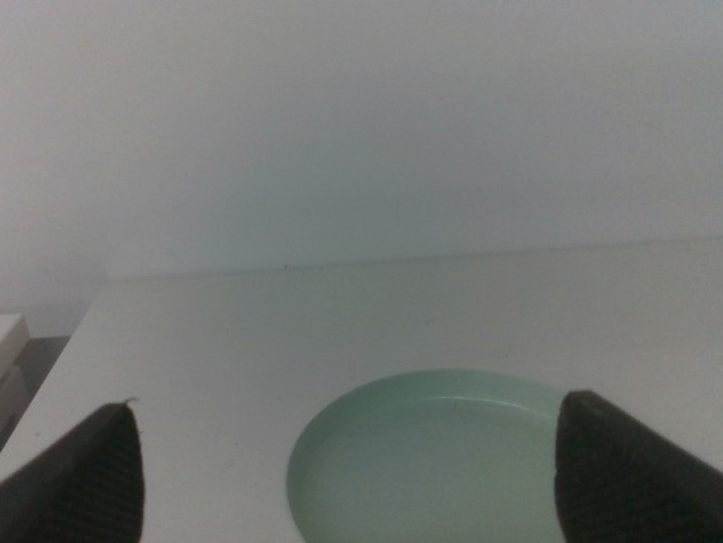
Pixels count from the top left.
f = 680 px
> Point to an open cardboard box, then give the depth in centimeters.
I'd need a view that shows the open cardboard box, and this one doesn't.
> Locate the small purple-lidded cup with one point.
This image doesn't seem to have a small purple-lidded cup in it.
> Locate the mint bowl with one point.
(427, 451)
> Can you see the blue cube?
no
